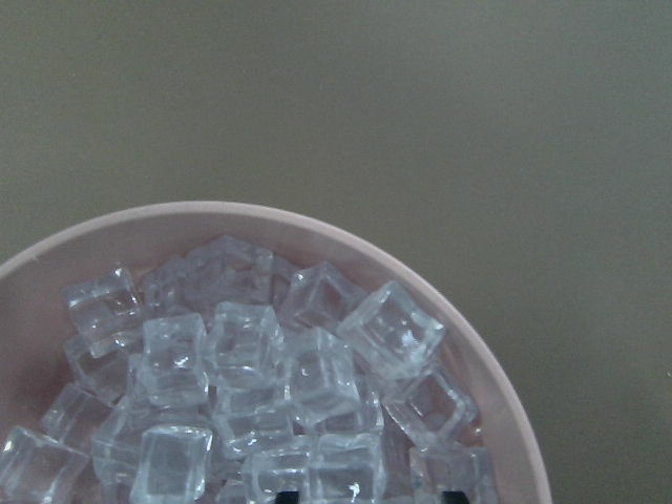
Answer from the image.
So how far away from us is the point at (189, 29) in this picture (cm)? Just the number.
24.8
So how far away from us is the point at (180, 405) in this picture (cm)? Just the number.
16.4
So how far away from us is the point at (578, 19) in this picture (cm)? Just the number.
25.0
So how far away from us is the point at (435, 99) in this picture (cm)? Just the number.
24.6
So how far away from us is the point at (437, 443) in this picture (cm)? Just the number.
16.7
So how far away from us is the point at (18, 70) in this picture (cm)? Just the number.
24.6
